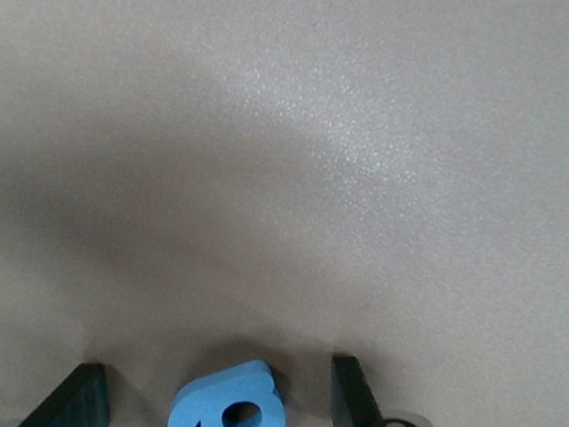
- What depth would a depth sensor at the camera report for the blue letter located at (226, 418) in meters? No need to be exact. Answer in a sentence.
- The blue letter located at (226, 418) has a depth from the camera of 0.14 m.
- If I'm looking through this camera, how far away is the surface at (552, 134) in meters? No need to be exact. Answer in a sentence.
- The surface at (552, 134) lies at roughly 0.15 m from the camera.
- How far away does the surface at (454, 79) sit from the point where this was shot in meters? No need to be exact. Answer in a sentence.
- The surface at (454, 79) lies at roughly 0.15 m from the camera.
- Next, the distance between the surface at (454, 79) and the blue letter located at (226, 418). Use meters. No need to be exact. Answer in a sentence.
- As the crow flies, the surface at (454, 79) to the blue letter located at (226, 418) is 0.11 m.
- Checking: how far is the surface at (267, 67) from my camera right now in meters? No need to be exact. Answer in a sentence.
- Looking through the camera, the surface at (267, 67) is about 0.14 m away.
